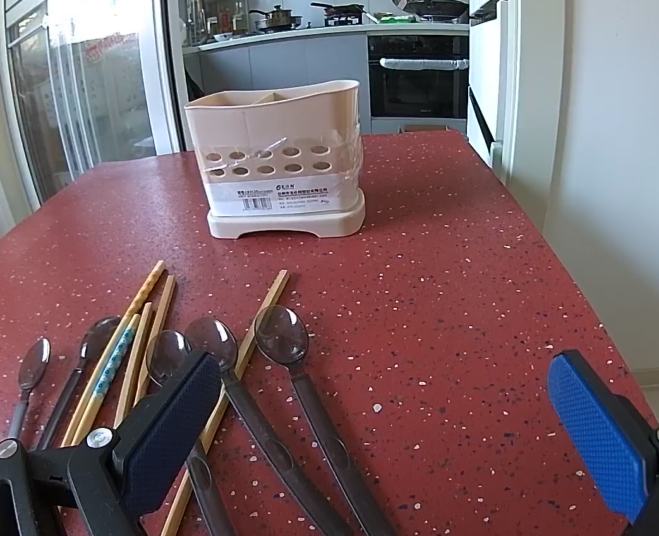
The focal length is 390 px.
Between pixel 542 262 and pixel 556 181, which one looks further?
pixel 556 181

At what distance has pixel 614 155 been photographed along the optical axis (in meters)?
0.45

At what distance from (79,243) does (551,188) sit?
0.66 m

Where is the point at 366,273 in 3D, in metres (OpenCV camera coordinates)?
(0.028, 0.004, 0.302)

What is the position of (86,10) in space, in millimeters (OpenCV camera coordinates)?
(-586, -560, 611)

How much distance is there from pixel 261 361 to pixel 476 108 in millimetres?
1026

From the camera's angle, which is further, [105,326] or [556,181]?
[556,181]

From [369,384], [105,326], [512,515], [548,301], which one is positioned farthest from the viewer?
[105,326]

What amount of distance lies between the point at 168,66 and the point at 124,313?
22.85 inches

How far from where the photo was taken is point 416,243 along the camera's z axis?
1.085 feet

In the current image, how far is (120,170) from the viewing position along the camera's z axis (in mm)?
657

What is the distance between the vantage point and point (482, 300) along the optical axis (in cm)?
25.6

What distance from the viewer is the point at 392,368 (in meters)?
0.22

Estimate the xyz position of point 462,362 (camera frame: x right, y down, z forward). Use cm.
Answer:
(7.6, 5.6, 21.3)

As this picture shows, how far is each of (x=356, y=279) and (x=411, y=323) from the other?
65mm

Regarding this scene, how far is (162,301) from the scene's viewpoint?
288mm

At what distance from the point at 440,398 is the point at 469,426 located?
2.4 cm

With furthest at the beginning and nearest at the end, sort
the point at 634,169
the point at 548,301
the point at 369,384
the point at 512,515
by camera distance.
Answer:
the point at 634,169 → the point at 548,301 → the point at 369,384 → the point at 512,515

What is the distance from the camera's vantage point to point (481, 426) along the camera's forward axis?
175 mm

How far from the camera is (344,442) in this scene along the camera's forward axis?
18.1 cm

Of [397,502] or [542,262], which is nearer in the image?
[397,502]

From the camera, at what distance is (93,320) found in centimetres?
28.3

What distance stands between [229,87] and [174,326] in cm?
215.3
